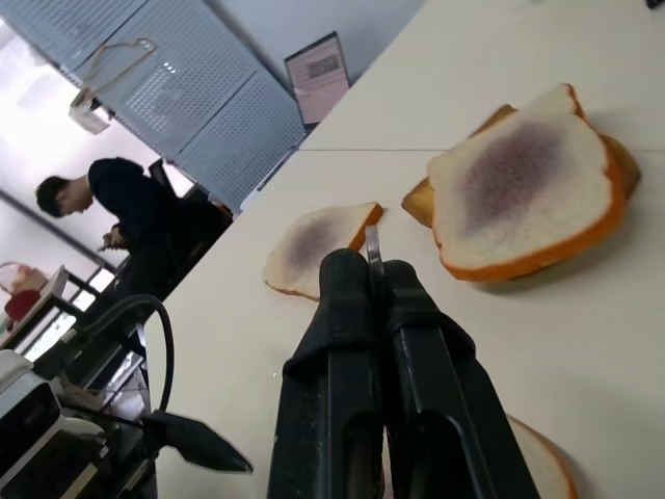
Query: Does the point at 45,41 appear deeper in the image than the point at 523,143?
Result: yep
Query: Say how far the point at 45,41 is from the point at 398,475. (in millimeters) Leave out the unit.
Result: 1556
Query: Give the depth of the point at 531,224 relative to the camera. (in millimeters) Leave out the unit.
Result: 212
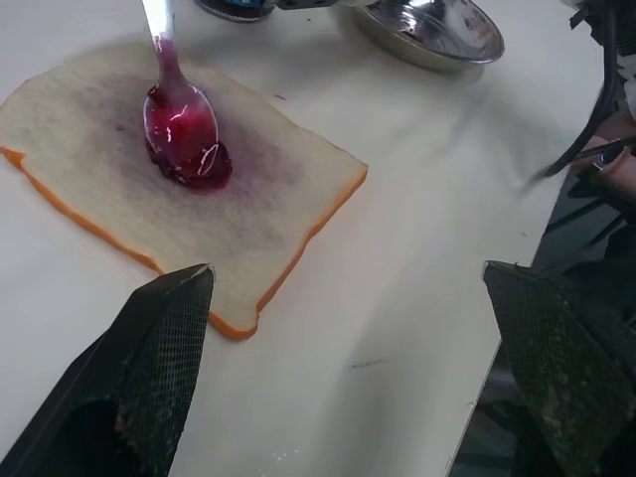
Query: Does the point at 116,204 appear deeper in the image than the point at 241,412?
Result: yep
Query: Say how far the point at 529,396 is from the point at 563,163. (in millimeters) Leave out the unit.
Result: 225
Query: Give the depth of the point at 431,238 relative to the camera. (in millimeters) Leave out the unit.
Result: 191
